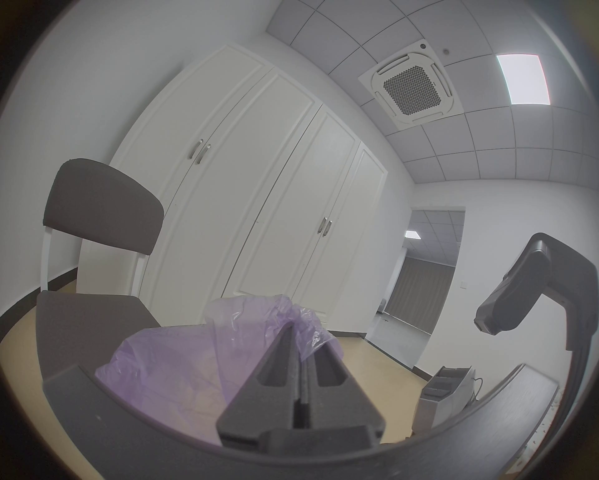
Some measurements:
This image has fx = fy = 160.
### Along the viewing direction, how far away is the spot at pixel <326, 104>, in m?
Its depth is about 1.463 m.

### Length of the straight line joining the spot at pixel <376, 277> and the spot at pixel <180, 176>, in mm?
Roughly 2508 mm.

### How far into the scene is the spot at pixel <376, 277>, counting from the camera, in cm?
The camera is 224.9 cm from the spot at pixel <376, 277>.

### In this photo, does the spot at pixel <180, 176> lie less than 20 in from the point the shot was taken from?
No

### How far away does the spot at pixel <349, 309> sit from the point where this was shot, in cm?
Maybe 206.6 cm.

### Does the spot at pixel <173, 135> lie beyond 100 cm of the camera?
No

